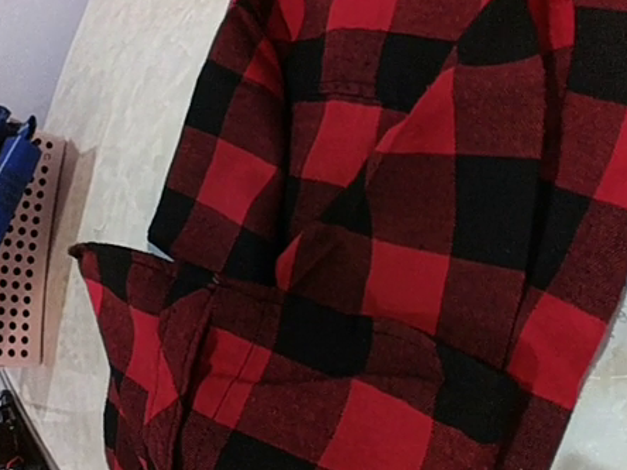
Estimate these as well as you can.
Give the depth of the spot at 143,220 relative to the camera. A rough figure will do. 0.36 meters.
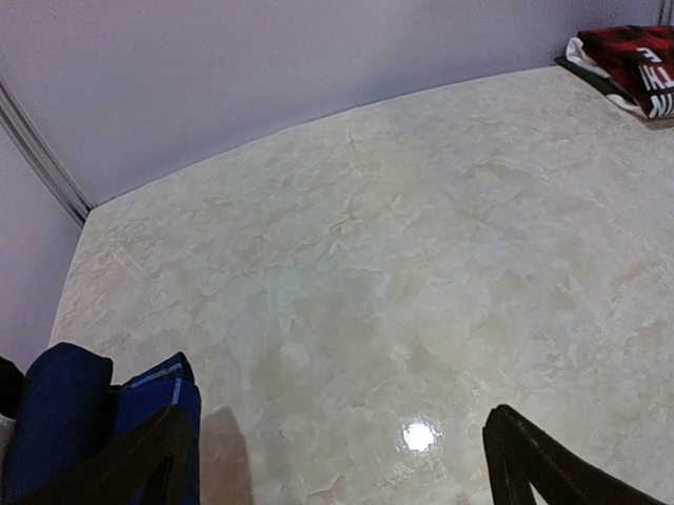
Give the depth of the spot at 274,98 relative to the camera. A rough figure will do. 0.48 meters.
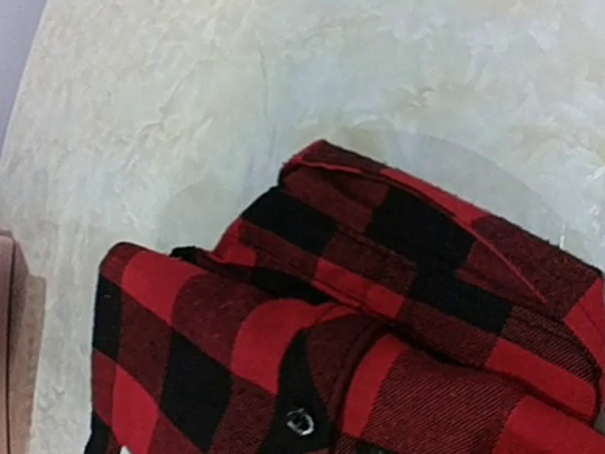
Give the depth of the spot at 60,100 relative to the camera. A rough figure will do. 0.47 meters.
